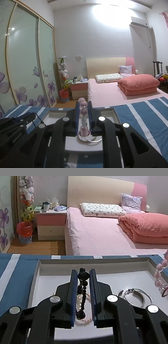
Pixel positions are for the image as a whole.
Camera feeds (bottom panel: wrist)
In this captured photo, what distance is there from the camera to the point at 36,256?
389 millimetres

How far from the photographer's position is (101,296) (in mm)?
87

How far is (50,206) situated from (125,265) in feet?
6.031

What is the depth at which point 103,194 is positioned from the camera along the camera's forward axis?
1.969 metres

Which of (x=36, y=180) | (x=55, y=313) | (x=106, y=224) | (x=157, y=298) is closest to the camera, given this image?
(x=55, y=313)

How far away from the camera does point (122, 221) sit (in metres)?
1.515

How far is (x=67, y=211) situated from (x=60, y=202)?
30.2 centimetres

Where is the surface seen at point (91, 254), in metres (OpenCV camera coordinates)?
(0.056, -0.043, 1.008)

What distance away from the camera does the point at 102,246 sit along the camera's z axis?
3.660ft

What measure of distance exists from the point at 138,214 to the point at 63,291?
1449 mm

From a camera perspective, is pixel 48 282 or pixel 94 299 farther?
pixel 48 282

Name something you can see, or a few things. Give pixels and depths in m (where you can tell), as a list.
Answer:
- pink bed (105, 232): 1.355 m
- bedside cabinet (51, 223): 1.851 m
- black bead bracelet (83, 291)
- shallow grey tray (35, 283): 0.277 m

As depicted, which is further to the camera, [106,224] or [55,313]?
[106,224]

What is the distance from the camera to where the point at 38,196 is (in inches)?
74.09

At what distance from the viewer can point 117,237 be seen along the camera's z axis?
4.243ft

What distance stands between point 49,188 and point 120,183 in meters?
1.208

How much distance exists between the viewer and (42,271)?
1.062 feet

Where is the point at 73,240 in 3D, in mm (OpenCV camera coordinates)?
(-100, -183, 1212)
